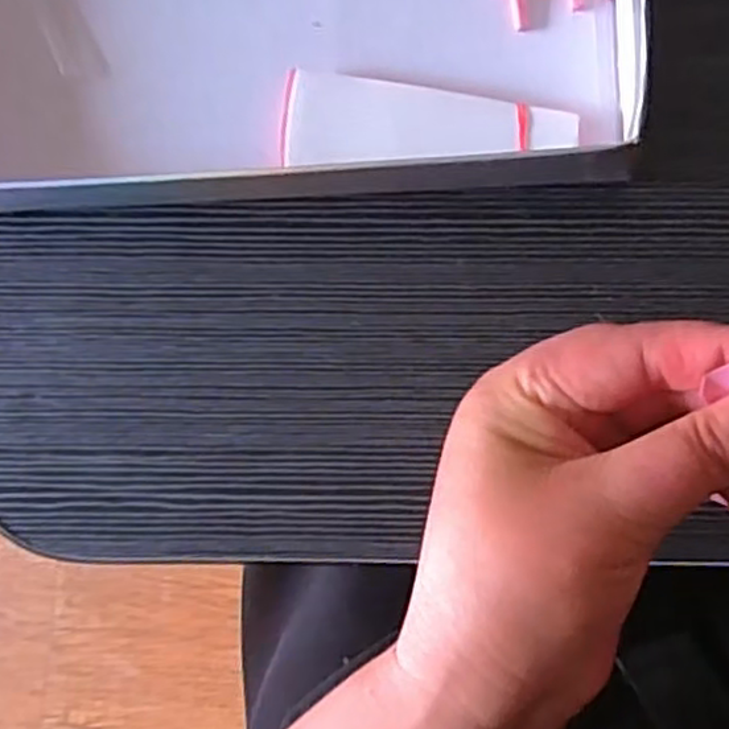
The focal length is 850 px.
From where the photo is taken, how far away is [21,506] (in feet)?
1.170

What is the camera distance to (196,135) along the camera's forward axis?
1.136 ft

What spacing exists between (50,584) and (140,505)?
0.636 meters

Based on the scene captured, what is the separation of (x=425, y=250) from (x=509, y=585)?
0.160m

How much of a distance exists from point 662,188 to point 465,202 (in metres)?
0.076

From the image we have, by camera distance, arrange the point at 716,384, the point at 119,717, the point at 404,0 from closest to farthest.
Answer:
the point at 716,384, the point at 404,0, the point at 119,717

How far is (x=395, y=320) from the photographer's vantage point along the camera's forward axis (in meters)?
0.331

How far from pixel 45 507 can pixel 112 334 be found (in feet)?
0.227

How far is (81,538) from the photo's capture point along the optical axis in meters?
0.349

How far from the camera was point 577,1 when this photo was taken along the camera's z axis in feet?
1.048

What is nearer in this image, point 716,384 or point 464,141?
point 716,384

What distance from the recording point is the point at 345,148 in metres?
0.327

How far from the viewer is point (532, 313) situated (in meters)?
0.321

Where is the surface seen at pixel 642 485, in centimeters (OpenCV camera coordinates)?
(7.0, 3.0, 20.4)

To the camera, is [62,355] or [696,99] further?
[62,355]

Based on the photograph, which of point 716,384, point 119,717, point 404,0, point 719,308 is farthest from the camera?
point 119,717

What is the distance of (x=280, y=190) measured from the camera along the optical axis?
338 mm

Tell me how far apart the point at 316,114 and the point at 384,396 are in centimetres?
10.9

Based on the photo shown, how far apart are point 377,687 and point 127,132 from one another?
23.4 cm

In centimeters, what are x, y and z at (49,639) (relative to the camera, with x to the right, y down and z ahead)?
(-29.6, 27.0, 92.9)

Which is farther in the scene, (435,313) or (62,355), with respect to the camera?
(62,355)

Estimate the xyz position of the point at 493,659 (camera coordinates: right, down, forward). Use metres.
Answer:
(0.033, 0.072, 0.206)

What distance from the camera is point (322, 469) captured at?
33.2cm
